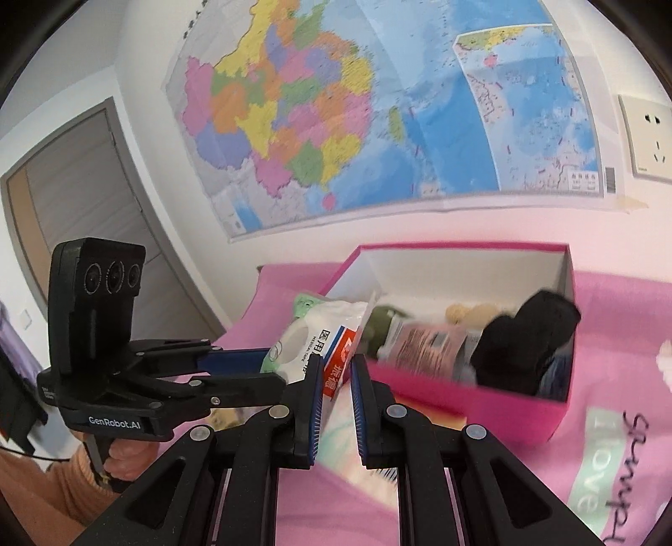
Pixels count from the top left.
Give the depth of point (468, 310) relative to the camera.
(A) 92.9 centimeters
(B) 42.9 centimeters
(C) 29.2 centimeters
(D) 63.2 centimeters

(C) 29.2 centimeters

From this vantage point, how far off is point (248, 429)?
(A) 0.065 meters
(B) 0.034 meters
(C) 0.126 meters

(A) 0.065 meters

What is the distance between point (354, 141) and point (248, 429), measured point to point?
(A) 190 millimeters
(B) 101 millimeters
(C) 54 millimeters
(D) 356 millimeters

(D) 356 millimeters

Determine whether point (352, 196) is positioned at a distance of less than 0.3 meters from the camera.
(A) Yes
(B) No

(B) No

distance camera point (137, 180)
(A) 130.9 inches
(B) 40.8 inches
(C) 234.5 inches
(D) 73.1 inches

(B) 40.8 inches

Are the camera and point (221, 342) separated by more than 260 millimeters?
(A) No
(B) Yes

(B) Yes

